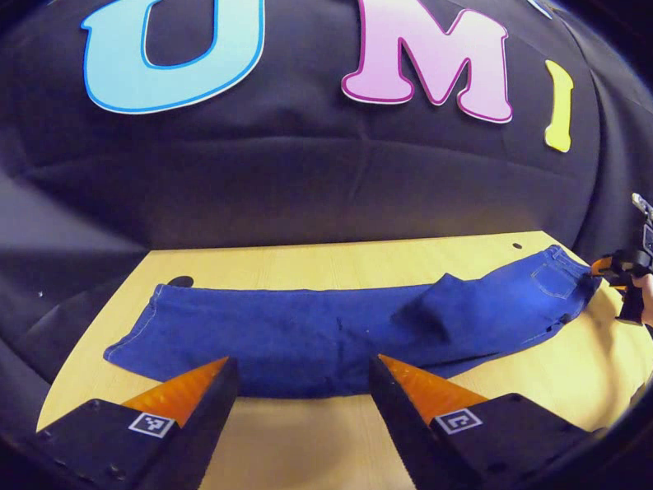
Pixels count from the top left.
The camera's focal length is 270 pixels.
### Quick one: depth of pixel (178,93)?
Roughly 27.6 centimeters.

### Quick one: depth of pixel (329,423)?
Roughly 21.7 centimeters.

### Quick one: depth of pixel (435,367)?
Roughly 27.1 centimeters.

